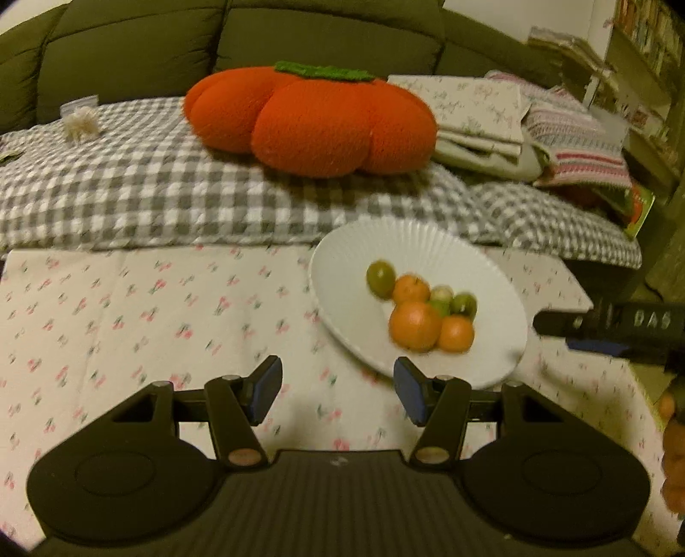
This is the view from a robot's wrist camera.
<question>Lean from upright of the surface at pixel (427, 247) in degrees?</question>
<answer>59</answer>
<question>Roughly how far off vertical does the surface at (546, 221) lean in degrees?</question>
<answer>72</answer>
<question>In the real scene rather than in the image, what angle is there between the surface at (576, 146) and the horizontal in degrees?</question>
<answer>37</answer>
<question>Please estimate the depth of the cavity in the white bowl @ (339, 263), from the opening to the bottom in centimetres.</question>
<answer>3.6</answer>
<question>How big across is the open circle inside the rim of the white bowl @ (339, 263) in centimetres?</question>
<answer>20.3</answer>
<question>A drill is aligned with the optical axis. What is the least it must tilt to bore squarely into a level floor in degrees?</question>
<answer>47</answer>
